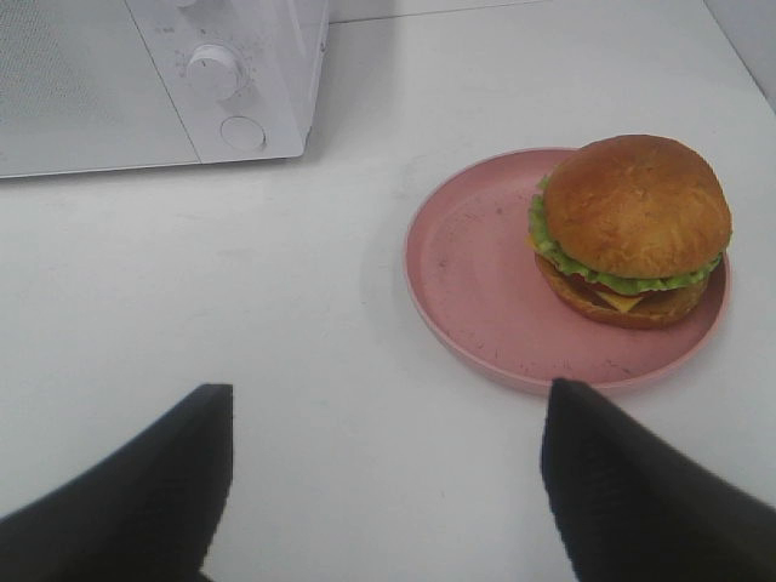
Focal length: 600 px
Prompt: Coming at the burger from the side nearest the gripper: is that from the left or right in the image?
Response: Left

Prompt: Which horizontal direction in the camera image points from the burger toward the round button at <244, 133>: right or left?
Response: Left

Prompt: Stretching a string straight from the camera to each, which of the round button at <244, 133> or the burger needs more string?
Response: The round button

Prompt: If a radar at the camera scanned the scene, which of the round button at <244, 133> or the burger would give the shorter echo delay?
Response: The burger

